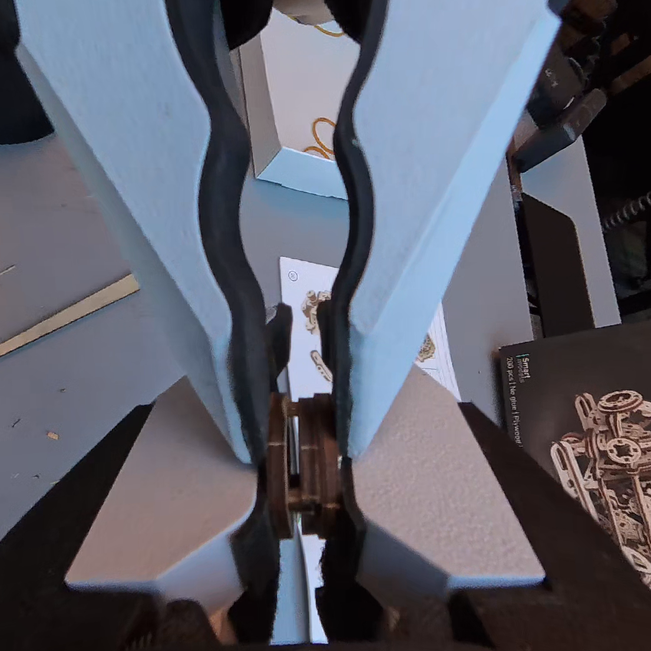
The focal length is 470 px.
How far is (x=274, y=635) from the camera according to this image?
21.9 centimetres

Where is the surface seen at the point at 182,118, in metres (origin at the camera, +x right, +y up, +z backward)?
(-0.017, 0.025, -0.058)

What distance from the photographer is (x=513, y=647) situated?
0.180ft

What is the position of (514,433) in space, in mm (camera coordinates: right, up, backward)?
(137, -81, -349)

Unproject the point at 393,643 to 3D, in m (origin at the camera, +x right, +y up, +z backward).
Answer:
(0.008, -0.036, -0.052)

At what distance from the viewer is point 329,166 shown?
11.49 inches

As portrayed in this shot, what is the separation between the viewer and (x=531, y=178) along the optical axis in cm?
51.4

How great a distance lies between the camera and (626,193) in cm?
199.4

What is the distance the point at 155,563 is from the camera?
0.207ft

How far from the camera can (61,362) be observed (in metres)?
0.202

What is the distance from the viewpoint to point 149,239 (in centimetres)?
6.1

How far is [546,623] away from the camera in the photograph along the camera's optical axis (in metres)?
0.058
